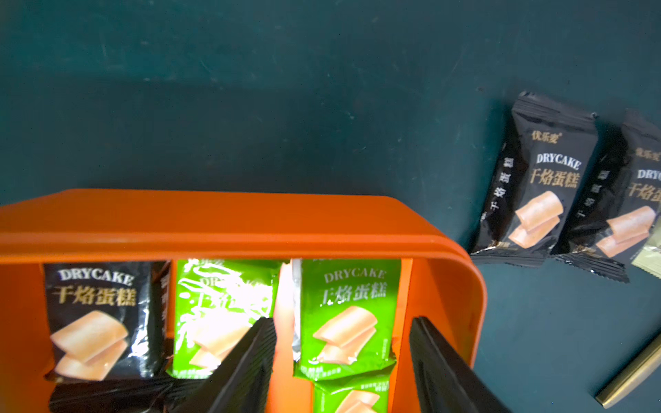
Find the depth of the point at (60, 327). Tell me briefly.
10.1 centimeters from the camera.
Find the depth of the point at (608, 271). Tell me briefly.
14.7 centimeters from the camera.
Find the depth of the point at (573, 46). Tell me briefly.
12.5 centimeters from the camera.
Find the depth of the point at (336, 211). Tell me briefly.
9.8 centimeters from the camera.
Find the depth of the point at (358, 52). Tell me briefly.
11.1 centimeters from the camera.
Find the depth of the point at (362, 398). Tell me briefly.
13.6 centimeters from the camera.
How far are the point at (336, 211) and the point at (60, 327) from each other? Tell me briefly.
13.0 centimeters or so.
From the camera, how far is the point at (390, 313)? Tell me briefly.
About 12.2 centimeters from the camera.
